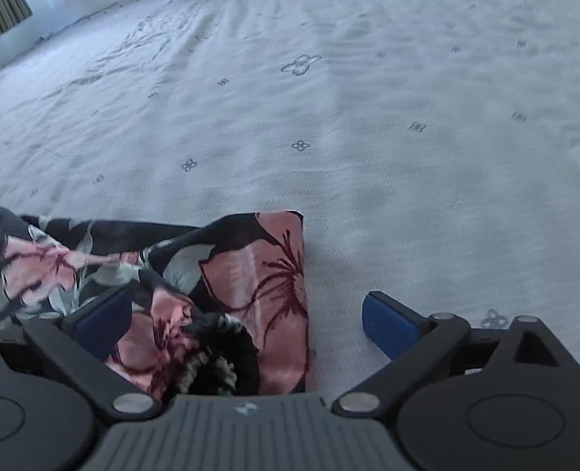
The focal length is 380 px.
Checking point (187, 40) against point (408, 145), the farther from the camera turns out to be point (187, 40).
A straight line from point (222, 105) to point (252, 339) would be 265 millimeters long.
In camera coordinates, point (417, 267) has a depth of 176 millimeters.
The range from the camera to point (222, 105) is 341 millimeters.
A string stretched from point (244, 296) to point (408, 145) would measure 159 millimeters.
The distance from the camera to point (252, 339) is 132 millimeters.
Between point (414, 100) and point (244, 296), the object deeper in the scene is point (414, 100).
